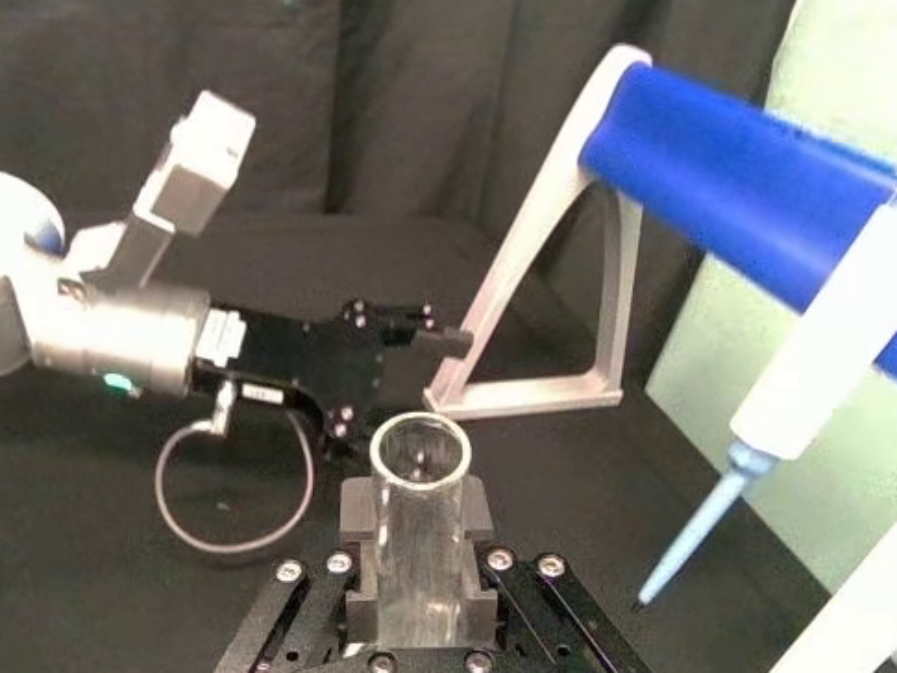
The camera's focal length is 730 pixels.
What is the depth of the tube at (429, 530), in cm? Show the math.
Real size ≈ 1.6 cm
Edges: (376, 530), (463, 530)
Apparent size = 463 - 376 = 87 px
Depth = focal length · real size / apparent size = 730 · 1.6 / 87 = 13.4 cm
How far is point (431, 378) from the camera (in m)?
0.587
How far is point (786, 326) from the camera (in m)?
0.827
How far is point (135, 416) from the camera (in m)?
0.499
